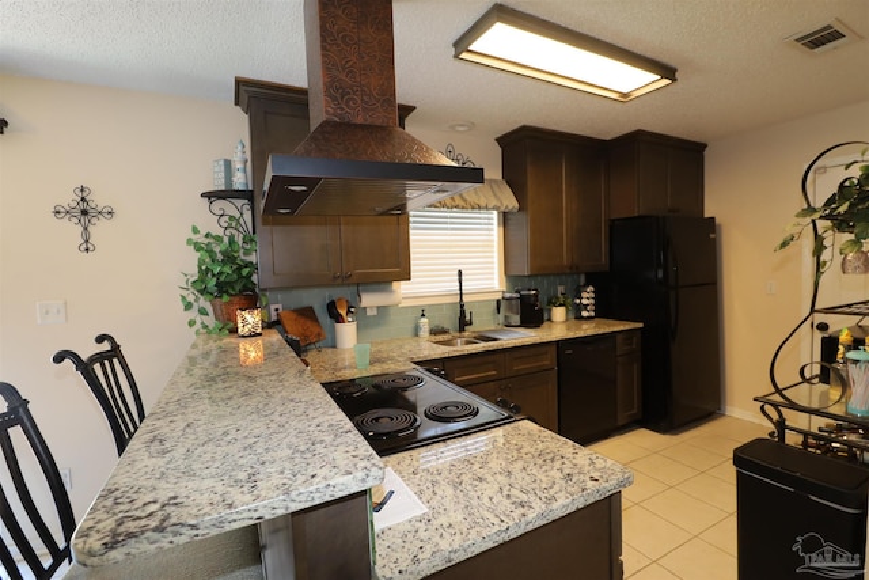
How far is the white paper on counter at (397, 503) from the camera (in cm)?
87.5
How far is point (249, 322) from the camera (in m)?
2.109
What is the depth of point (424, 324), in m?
3.125
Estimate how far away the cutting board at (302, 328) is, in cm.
252.7
